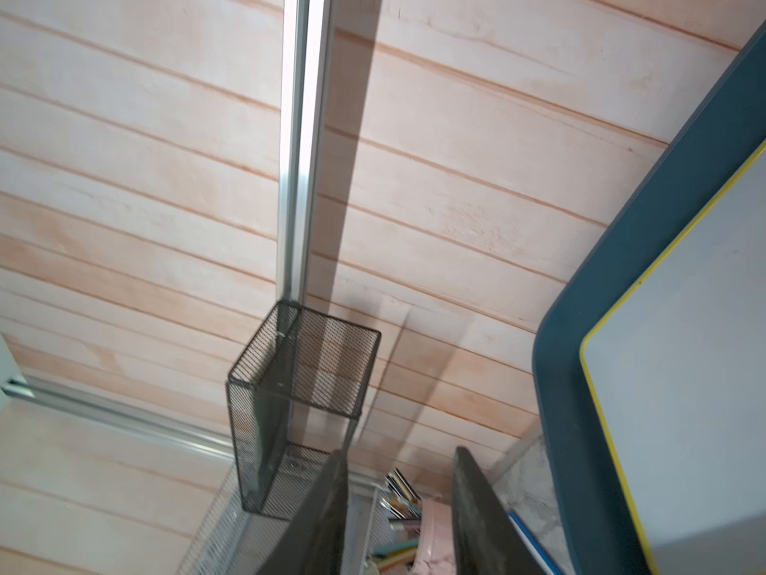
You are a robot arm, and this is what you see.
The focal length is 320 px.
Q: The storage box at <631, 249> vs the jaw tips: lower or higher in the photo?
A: The storage box at <631, 249> is higher in the photo.
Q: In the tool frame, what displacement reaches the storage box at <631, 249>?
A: Move 21.9 cm right, 2.2 cm down and 22.9 cm forward.
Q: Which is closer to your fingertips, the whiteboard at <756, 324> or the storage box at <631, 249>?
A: Go with the whiteboard.
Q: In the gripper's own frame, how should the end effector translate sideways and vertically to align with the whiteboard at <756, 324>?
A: The alignment correction needed for the whiteboard at <756, 324> in the gripper's own frame is 24.2 cm right and 3.4 cm down.
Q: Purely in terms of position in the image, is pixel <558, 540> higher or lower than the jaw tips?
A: Pixel <558, 540> is lower in the image.
